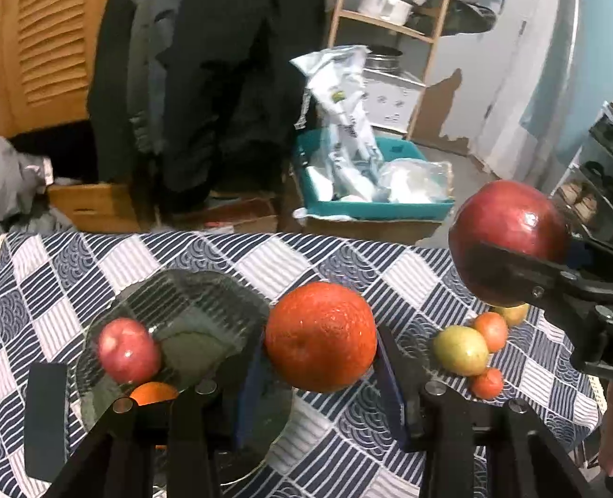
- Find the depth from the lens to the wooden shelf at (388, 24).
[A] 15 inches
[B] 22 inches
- B
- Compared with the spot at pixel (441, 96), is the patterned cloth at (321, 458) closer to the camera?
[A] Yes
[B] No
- A
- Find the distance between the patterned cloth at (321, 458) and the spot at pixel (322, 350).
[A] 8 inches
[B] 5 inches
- A
